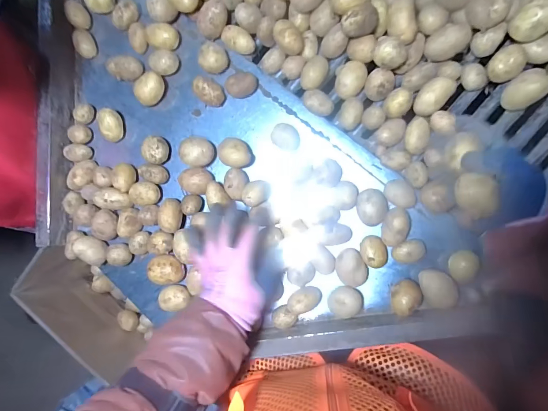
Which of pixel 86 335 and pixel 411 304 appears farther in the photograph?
pixel 86 335

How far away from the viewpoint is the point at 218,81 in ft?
1.704

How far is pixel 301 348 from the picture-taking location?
1.445 feet

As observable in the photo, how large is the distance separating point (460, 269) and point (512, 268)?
137mm

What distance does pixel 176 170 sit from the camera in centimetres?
54.5

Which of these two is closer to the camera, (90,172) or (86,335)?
(90,172)

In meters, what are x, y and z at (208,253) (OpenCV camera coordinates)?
(-0.089, 0.065, 0.433)

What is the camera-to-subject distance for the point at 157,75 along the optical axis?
20.30 inches

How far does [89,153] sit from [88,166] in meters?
0.024

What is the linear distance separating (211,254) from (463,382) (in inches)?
13.61

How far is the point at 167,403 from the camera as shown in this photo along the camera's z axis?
0.330m

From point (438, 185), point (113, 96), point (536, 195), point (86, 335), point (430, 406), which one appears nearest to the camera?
point (536, 195)

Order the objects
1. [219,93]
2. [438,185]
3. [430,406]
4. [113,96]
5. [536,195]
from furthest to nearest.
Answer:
[113,96] > [219,93] > [438,185] > [430,406] > [536,195]

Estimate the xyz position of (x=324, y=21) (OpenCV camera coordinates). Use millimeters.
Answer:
(74, -270, 470)

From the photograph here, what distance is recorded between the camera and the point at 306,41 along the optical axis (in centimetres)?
47.9

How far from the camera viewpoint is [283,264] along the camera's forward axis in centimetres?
46.7

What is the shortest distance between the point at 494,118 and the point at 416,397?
1.278 feet

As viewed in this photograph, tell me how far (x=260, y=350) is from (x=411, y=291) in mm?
224

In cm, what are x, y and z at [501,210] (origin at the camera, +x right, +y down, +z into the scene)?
(23.4, 0.5, 33.0)

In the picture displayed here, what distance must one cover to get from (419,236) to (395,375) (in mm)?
190

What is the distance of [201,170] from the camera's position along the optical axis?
499mm

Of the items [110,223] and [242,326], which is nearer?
[242,326]

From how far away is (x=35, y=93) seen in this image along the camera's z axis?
0.514 m
